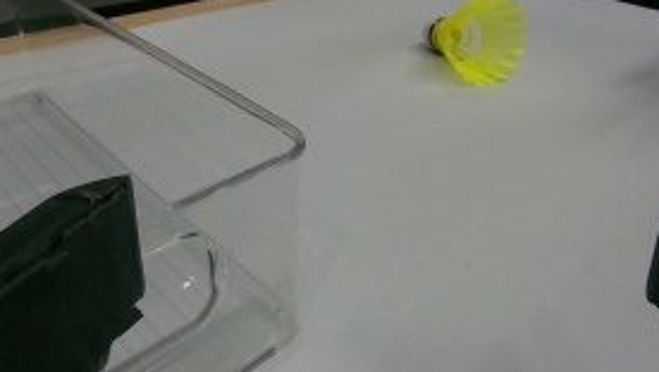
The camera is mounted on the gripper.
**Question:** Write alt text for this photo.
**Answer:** A yellow shuttlecock lies on a white surface near a clear container, with dark gripper fingers at the edges.

**Question:** From this vantage point, how far off is point (79, 177)? Use centimetres.
**Answer:** About 25.9 centimeters

**Question:** What depth would a depth sensor at the camera report for point (268, 325)? Use centimetres.
**Answer:** About 17.0 centimeters

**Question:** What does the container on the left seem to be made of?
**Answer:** It seems to be made of clear plastic.

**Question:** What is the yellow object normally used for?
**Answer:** playing badminton

**Question:** Does point (287, 246) appear deeper in the image than the shuttlecock at pixel (481, 36)?
**Answer:** No

